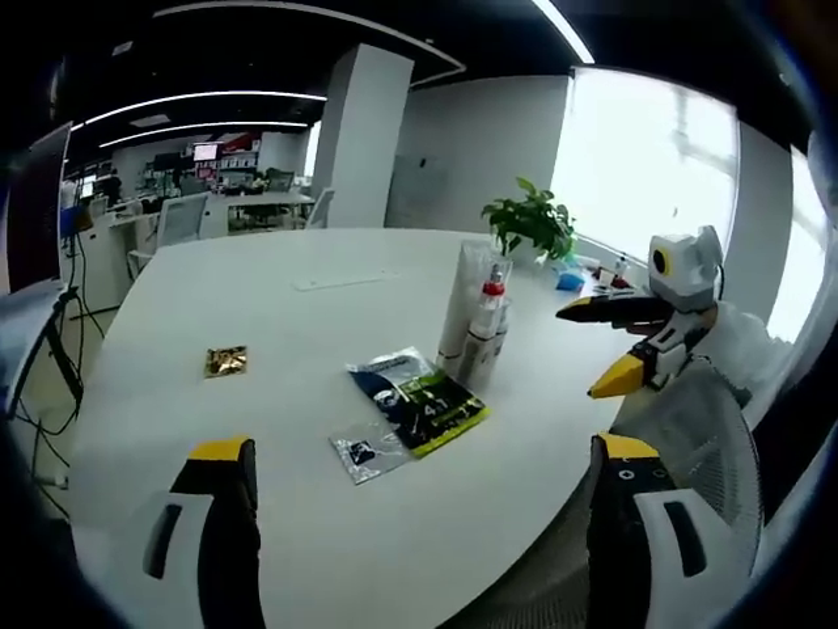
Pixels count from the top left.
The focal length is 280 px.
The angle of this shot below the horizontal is 27 deg.
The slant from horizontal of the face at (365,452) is 1 deg.
